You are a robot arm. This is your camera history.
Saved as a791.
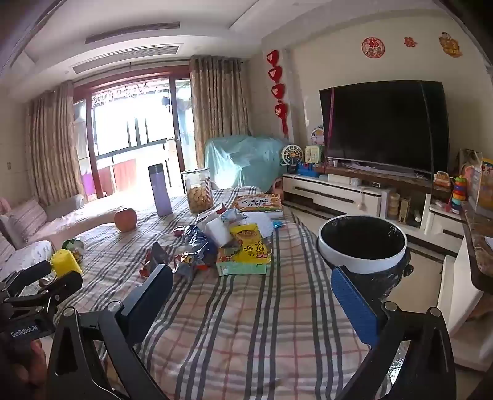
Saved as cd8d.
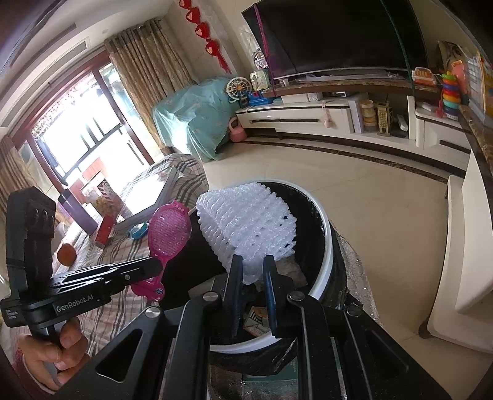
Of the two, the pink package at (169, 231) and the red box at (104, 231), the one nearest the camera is the pink package.
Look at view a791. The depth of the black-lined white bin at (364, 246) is 0.41 metres.
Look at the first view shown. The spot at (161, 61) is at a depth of 1.86 metres.
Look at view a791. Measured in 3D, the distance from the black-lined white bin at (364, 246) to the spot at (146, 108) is 4.08 metres.
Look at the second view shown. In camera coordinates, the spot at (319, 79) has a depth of 0.96 metres.
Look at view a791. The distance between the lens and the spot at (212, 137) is 2.61 metres.
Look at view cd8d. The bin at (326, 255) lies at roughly 0.13 metres from the camera.
